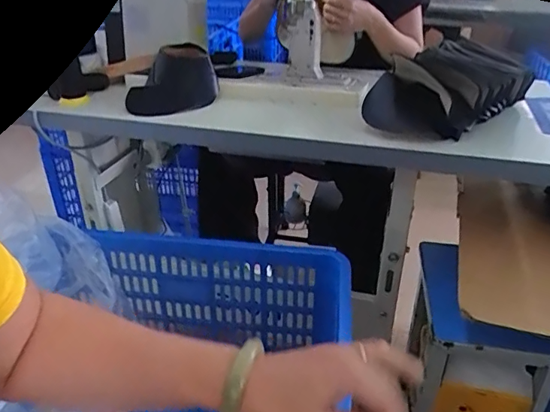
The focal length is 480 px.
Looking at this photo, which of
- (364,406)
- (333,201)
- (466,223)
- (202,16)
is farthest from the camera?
(333,201)

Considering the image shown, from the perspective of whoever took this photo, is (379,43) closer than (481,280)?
No

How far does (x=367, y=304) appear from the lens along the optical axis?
116.5 centimetres

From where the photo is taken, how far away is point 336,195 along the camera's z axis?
1.506 metres

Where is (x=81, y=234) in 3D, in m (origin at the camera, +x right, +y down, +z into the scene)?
(-0.344, 0.051, 0.857)

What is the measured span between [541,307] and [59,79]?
108.4 cm

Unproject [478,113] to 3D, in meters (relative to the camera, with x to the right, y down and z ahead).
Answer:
(0.345, -0.157, 0.814)

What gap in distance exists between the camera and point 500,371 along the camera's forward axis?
2.956ft

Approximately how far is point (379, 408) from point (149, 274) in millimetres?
640

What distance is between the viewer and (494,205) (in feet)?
3.065

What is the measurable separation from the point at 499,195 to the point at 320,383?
2.307 feet

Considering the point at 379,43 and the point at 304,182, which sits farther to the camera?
the point at 304,182

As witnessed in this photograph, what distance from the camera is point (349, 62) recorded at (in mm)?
1292

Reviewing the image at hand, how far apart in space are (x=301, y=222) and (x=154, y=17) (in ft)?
2.985

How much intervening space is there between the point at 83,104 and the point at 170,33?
248 millimetres

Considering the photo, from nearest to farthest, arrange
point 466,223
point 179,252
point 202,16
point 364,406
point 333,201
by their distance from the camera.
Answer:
point 364,406 < point 179,252 < point 466,223 < point 202,16 < point 333,201

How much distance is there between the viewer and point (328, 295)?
33.52 inches

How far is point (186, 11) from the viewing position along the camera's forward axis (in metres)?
1.071

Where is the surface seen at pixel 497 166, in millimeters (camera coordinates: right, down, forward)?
(361, -64, 780)

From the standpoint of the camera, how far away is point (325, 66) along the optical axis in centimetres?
117.1

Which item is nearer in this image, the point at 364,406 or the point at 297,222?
the point at 364,406

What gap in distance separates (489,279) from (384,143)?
43.4 centimetres

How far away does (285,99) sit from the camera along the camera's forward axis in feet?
3.667
